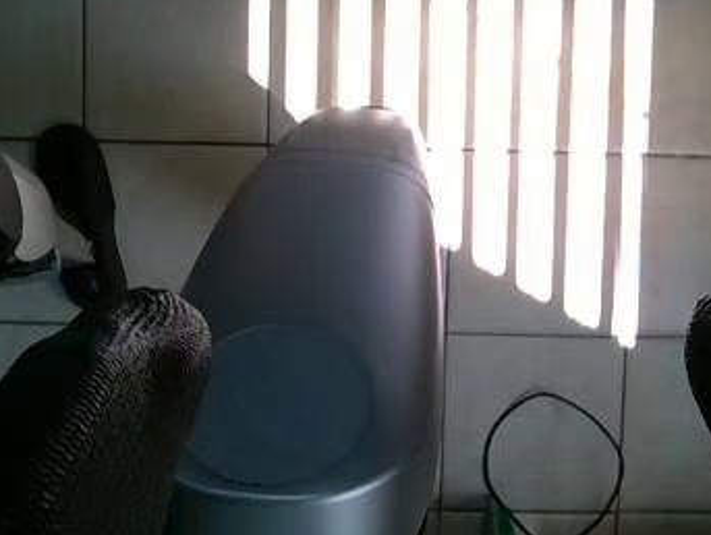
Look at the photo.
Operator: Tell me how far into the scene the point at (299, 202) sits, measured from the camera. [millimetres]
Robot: 253 millimetres.
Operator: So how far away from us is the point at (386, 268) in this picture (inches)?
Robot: 10 inches.
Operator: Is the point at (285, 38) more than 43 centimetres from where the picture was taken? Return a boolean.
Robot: True
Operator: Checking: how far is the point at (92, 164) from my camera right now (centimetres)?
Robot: 80 centimetres.
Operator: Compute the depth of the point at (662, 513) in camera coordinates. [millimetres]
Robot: 873 millimetres.
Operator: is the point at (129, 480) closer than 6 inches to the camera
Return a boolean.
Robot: True
